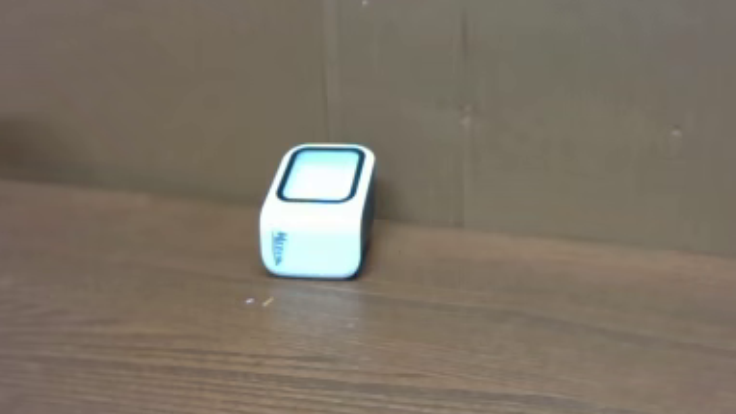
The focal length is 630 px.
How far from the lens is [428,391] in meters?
0.400

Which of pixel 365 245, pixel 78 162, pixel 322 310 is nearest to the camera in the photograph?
pixel 322 310

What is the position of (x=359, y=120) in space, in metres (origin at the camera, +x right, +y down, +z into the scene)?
(-0.007, -0.089, 0.659)

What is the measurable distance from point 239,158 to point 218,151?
1.12 inches

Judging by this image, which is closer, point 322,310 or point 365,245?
point 322,310

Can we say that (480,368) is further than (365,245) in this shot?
No

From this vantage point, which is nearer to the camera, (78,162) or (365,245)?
(365,245)

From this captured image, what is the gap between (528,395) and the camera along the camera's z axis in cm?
39.0

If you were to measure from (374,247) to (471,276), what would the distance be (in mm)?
110

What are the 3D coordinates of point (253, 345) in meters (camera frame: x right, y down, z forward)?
(-0.084, 0.103, 0.461)

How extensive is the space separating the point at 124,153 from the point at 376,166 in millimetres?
338

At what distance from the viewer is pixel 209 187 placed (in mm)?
770

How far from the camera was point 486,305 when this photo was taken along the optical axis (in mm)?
499

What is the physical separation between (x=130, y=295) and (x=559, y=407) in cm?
36.8

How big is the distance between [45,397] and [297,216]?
0.230 metres

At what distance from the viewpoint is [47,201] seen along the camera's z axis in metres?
0.783

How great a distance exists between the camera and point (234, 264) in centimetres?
59.1

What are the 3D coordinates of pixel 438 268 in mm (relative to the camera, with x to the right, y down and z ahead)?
(65, 57, 567)

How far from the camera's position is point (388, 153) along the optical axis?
659 millimetres

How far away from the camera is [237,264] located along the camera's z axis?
59.0cm

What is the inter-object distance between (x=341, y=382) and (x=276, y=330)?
87 mm

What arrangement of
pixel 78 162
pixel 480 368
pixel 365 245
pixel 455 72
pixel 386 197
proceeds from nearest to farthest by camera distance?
pixel 480 368 → pixel 365 245 → pixel 455 72 → pixel 386 197 → pixel 78 162

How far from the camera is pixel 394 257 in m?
0.593
